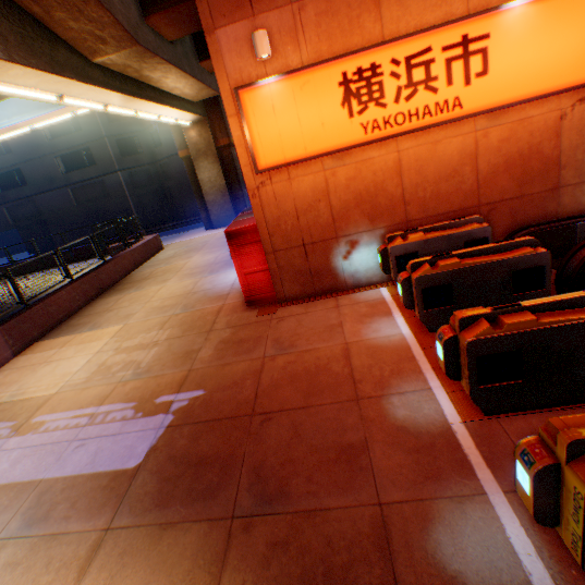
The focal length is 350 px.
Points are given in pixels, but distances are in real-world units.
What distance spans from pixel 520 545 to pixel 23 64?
10247mm

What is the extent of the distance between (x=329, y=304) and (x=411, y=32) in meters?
5.43

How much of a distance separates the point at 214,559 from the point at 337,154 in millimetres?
6853

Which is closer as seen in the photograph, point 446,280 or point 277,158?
point 446,280

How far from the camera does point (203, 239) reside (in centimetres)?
1951

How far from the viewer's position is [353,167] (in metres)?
7.31

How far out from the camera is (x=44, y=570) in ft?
11.8

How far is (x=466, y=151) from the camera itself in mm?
7145

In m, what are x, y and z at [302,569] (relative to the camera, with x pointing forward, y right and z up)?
(3.15, 0.07, -2.42)

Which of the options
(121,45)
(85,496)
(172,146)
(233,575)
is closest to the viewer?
(233,575)

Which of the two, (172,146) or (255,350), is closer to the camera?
(255,350)

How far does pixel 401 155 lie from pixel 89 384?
7962 millimetres

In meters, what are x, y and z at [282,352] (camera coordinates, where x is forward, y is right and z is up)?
(6.49, -0.20, -1.10)

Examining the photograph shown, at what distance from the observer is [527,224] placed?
25.2ft

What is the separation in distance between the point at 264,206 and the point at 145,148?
30.5m

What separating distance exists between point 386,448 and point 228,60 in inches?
282

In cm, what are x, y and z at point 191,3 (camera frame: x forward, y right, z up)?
(907, -277, 786)

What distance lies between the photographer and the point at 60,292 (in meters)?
11.4

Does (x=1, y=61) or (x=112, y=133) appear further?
(x=112, y=133)

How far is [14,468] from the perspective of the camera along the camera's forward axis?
5150 mm

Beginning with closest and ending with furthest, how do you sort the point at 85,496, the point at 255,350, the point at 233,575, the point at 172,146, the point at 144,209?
the point at 233,575, the point at 85,496, the point at 255,350, the point at 172,146, the point at 144,209

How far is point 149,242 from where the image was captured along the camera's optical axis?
18022mm

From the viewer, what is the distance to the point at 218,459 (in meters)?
4.49
